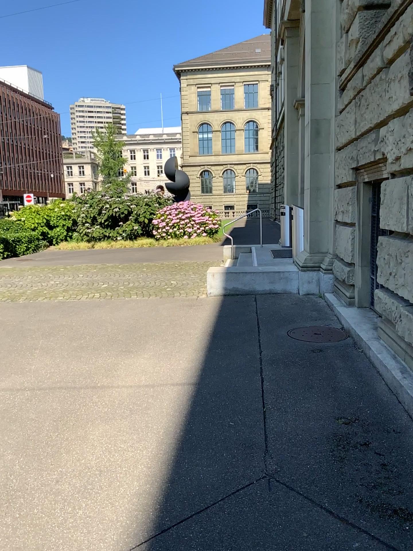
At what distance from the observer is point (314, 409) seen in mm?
3289

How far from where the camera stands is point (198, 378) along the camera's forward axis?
4000 mm

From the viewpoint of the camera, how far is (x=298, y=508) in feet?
7.43

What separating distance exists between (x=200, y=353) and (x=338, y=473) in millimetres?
2315

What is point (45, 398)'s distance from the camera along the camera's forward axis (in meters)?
3.69

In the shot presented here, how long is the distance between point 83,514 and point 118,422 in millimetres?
956

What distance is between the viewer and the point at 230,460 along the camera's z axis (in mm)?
2709

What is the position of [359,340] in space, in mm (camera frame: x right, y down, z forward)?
(1511, 694, 4504)

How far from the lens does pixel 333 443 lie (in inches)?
111

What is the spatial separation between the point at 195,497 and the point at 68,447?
97 centimetres

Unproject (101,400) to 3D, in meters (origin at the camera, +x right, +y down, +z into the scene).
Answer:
(-0.82, 1.03, 3.61)

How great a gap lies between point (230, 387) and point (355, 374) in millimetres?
1059

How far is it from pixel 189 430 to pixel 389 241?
2428 millimetres

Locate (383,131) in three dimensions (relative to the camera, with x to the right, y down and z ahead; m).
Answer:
(1.62, -1.26, 4.19)

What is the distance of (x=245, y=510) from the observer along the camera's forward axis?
2.26m

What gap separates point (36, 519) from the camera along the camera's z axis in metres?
2.26

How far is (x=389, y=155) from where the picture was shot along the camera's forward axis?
157 inches

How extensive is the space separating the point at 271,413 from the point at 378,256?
1.95 m
